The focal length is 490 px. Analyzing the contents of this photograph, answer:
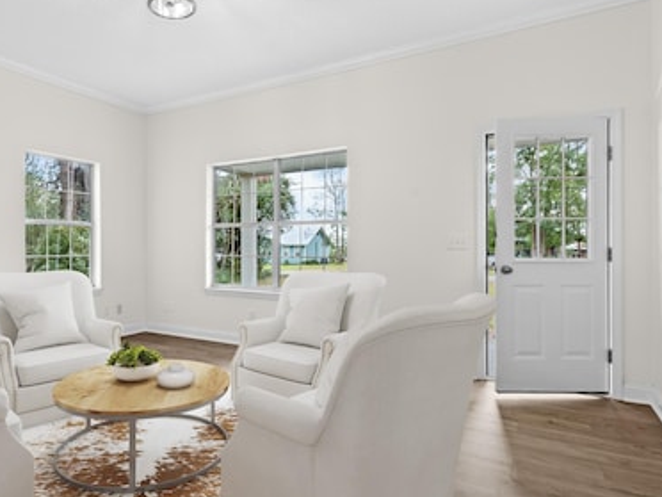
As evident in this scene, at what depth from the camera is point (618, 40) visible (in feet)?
13.7

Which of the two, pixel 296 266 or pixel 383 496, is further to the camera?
pixel 296 266

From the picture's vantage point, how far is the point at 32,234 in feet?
16.4

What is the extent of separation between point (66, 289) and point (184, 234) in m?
2.76

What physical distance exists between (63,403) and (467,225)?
3546mm

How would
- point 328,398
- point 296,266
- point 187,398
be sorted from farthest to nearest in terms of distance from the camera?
point 296,266
point 187,398
point 328,398

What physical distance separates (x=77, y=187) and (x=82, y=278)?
2.37m

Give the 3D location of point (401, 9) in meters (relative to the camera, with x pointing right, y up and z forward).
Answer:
(0.52, 1.89, 4.11)

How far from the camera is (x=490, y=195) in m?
4.53

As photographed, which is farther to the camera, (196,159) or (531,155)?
(196,159)

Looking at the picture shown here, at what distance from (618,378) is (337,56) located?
12.1ft

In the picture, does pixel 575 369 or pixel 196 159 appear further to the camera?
pixel 196 159

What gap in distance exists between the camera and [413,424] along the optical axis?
64.0 inches

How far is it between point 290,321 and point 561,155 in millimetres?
2567

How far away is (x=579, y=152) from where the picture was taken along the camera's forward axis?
4.26m

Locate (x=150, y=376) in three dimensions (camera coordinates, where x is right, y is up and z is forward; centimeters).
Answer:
(-98, -69, 248)

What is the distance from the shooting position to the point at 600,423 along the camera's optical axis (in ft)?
11.4

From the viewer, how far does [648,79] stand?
4103mm

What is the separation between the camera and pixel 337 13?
4094 mm

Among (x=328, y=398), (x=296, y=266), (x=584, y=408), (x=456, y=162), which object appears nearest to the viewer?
(x=328, y=398)

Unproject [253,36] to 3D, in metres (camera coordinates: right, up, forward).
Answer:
(-0.73, 1.90, 4.43)

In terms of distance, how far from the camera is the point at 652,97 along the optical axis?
4056 mm

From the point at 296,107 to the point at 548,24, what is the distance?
2.41 meters
